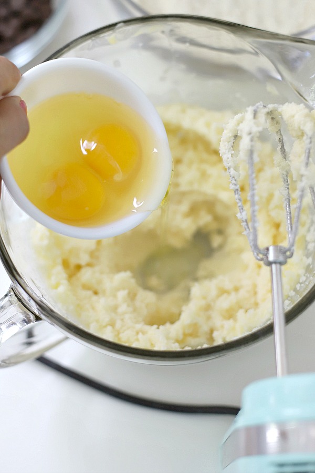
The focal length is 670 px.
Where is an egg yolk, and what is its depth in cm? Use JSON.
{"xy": [73, 192], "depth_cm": 40.8}
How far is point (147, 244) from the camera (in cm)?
47.9
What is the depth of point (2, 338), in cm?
38.8
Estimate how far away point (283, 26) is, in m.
0.512
